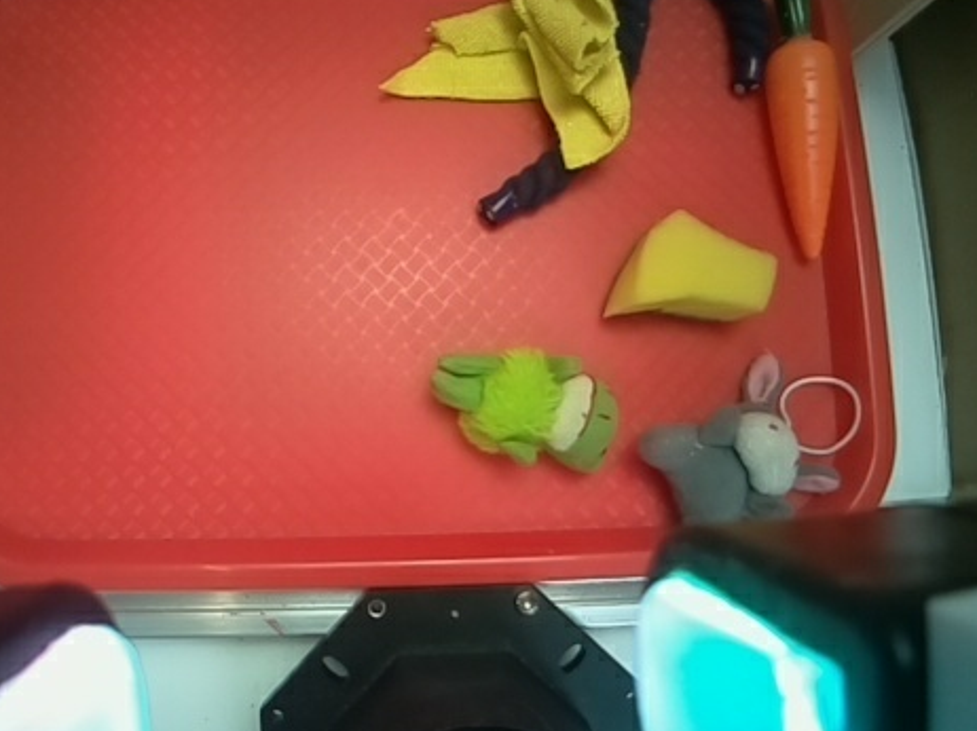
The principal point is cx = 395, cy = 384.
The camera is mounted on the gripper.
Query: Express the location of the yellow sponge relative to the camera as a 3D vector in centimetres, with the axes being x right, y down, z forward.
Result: (12.2, -4.7, 28.1)
